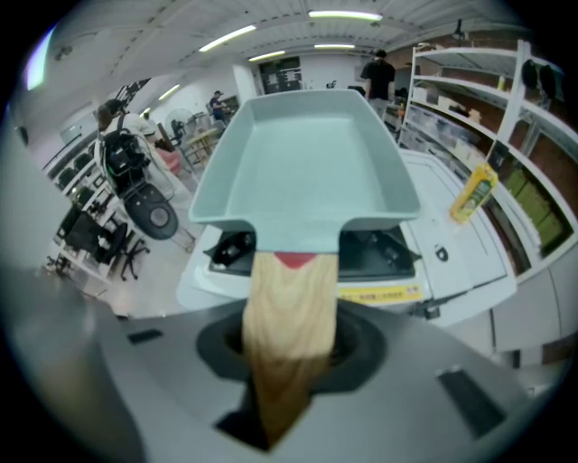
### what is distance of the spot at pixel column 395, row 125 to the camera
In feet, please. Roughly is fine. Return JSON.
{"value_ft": 10}

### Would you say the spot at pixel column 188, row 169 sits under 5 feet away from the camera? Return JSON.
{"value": false}

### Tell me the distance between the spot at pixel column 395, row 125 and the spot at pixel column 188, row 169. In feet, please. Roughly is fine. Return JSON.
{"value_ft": 20}

